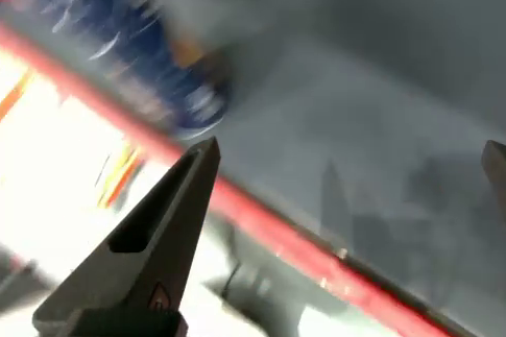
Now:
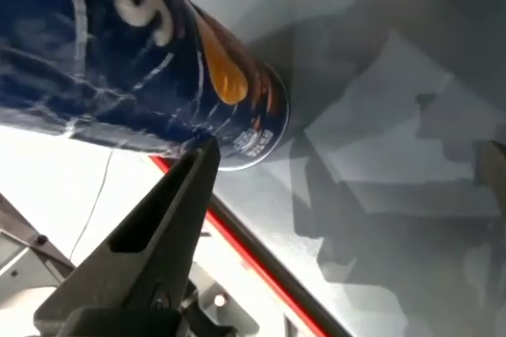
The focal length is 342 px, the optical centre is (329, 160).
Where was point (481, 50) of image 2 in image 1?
[342, 31]
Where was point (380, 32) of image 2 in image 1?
[277, 32]
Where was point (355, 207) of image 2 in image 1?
[274, 135]
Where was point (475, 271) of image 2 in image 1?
[359, 158]
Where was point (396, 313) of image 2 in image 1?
[312, 194]
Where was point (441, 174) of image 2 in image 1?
[328, 105]
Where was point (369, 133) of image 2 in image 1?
[278, 89]
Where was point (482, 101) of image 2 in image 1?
[347, 59]
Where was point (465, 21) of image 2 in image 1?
[330, 17]
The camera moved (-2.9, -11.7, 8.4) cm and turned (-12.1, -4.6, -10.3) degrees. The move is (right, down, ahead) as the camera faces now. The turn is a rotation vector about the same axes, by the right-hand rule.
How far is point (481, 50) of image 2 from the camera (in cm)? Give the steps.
Match in image 1: (342, 31)
Lens distortion: small
With the camera's turn undone = (342, 31) rotated by (12.1, 4.6, 10.3) degrees = (405, -54)
Parallax in y = -54 − 50 = -104 px
Pixels from centre = -54 − 160 = -214 px
Depth = (focal length × move down − pixels from centre × move ahead) / parallax = (342 × (-11.7) − (-214) × 8.4) / (-104) = (-4001.4 − (-1797.6)) / (-104) = -2203.8 / (-104) = 21.2 cm
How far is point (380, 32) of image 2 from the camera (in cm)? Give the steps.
Match in image 1: (277, 32)
Lens distortion: small
With the camera's turn undone = (277, 32) rotated by (12.1, 4.6, 10.3) degrees = (334, -63)
Parallax in y = -63 − 32 = -95 px
Pixels from centre = -63 − 160 = -223 px
Depth = (focal length × move down − pixels from centre × move ahead) / parallax = (342 × (-11.7) − (-223) × 8.4) / (-95) = (-4001.4 − (-1873.2)) / (-95) = -2128.2 / (-95) = 22.4 cm
